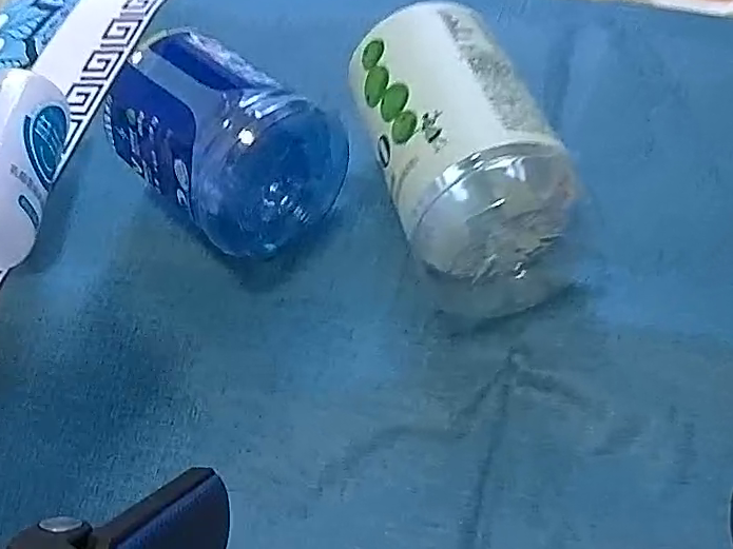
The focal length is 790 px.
If someone blew on the blue cup at pixel <232, 161> from the side facing away from the middle of the photo, which way would it drift in the image, right or left?
A) left
B) right
B) right
Between saying the blue cup at pixel <232, 161> is on the photo's right and saying it is on the photo's left, which is accurate, the first or the second?
A) the first
B) the second
B) the second
To centre the teal cloth at pixel <485, 400> in a zoomed-in view, which direction should the image itself be dragged, left or right?
A) right
B) left
B) left
